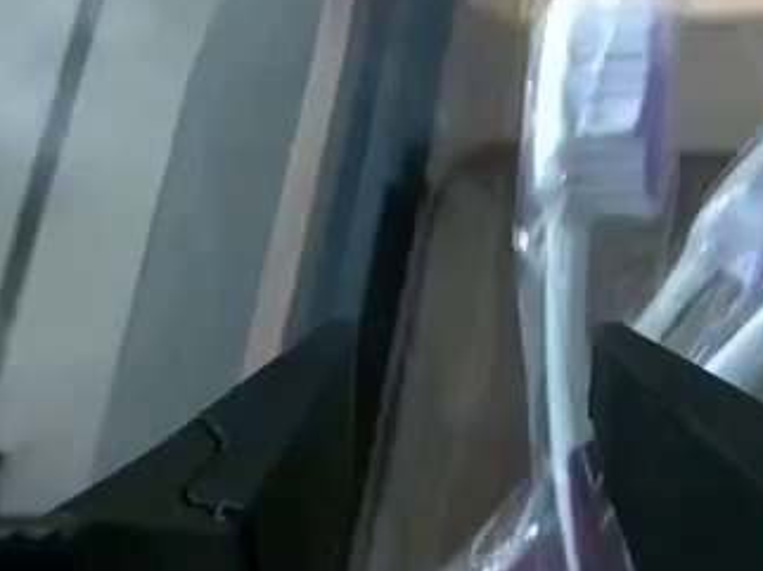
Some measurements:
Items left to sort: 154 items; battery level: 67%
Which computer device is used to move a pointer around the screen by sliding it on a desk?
A mouse
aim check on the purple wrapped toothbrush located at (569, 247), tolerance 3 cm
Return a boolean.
True
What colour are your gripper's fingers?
The gripper's fingers are black.
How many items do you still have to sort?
154 items
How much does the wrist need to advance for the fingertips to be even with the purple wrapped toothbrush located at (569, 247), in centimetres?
0.8
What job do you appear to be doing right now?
I seem to be picking up or placing a wrapped toothbrush at a bin.
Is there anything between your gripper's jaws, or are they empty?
A wrapped toothbrush
